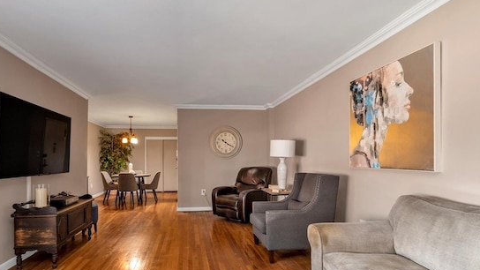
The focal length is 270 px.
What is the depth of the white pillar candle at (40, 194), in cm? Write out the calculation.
Endpoints: (41, 183), (41, 208)
Actual span ~ 25.1 cm
Apparent span = 208 - 183 = 25 px
Depth = focal length * actual span / apparent span = 270 * 25.1 / 25 = 271.1 cm
